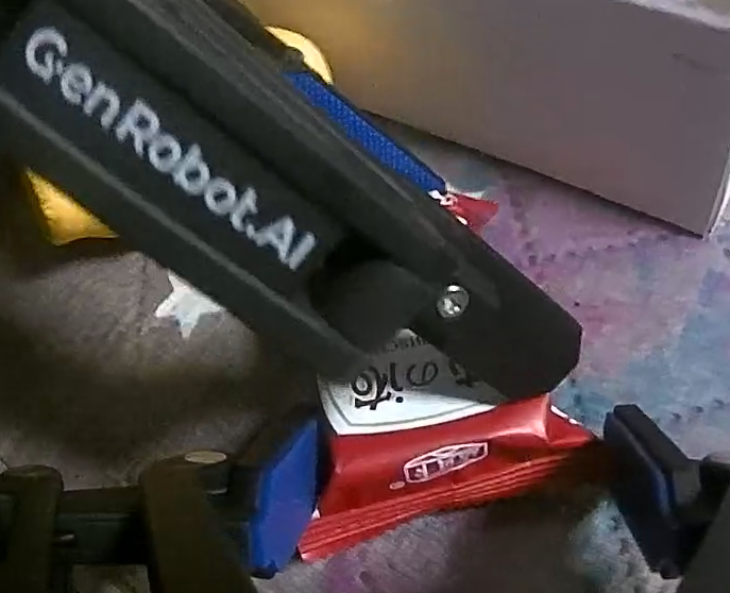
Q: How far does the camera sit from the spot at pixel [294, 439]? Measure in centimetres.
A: About 12.6 cm
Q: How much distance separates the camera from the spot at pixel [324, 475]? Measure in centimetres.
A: About 13.9 cm
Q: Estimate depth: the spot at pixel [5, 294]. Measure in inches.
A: About 8.7 in
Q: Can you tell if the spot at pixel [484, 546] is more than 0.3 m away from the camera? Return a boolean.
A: False
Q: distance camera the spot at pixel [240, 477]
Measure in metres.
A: About 0.108 m
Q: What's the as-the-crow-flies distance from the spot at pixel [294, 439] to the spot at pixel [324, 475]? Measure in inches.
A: About 0.6 in
